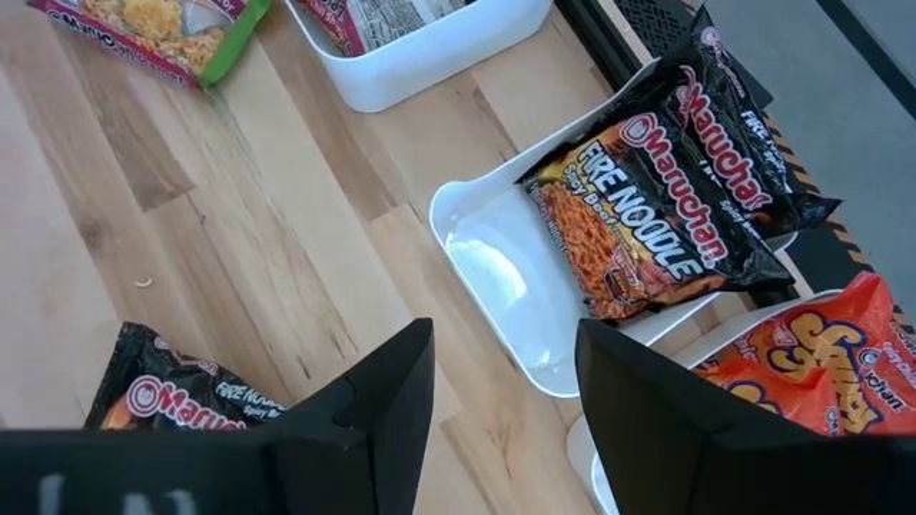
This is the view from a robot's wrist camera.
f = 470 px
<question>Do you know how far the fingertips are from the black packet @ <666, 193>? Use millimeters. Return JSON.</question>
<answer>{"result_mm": 200}</answer>
